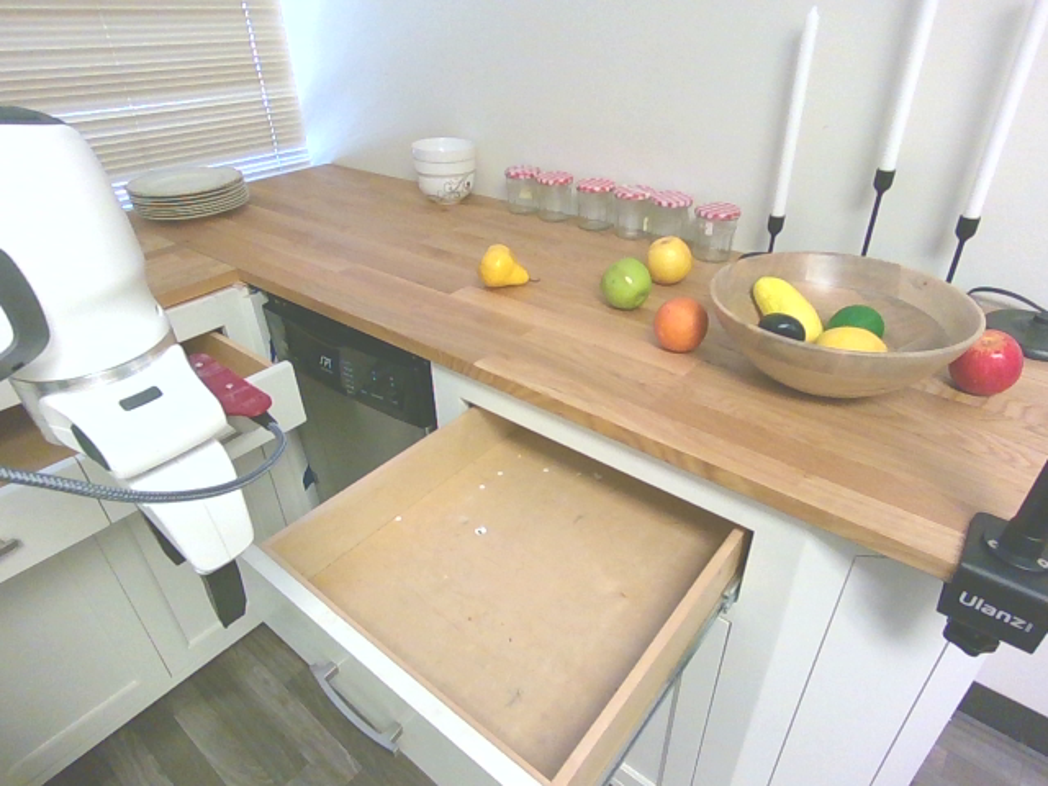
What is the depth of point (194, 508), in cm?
36.4
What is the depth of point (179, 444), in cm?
35.5
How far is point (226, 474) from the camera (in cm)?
37.5
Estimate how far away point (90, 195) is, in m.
0.33
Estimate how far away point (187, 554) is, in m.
0.37
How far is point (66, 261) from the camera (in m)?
0.32
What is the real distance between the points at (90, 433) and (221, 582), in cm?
15.3
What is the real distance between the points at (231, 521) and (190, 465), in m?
0.04
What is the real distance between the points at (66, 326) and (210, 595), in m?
0.21
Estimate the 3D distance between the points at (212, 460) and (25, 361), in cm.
10.3
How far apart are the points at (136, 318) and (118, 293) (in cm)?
1.9
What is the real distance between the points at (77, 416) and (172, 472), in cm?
5.8
